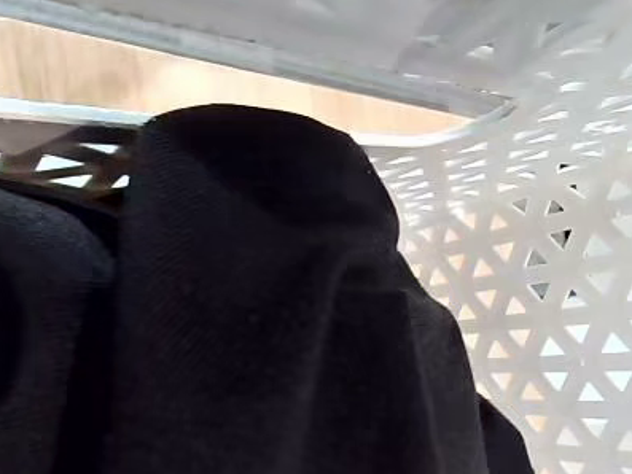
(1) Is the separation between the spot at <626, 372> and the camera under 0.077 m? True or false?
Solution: False
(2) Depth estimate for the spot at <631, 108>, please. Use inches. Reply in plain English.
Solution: Relative to the camera, the spot at <631, 108> sits at a depth of 5.7 in.
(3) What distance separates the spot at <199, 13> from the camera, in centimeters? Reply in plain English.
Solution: From the viewpoint of this photo, the spot at <199, 13> is 7.4 cm away.
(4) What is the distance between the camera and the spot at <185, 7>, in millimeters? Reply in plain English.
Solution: The camera sees the spot at <185, 7> at a depth of 72 mm.
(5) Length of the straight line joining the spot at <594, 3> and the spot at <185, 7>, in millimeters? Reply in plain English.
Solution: From the spot at <594, 3> to the spot at <185, 7> it is 72 mm.
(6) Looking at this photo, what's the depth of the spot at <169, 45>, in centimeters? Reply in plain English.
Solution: From the lens, the spot at <169, 45> is about 7.6 cm away.
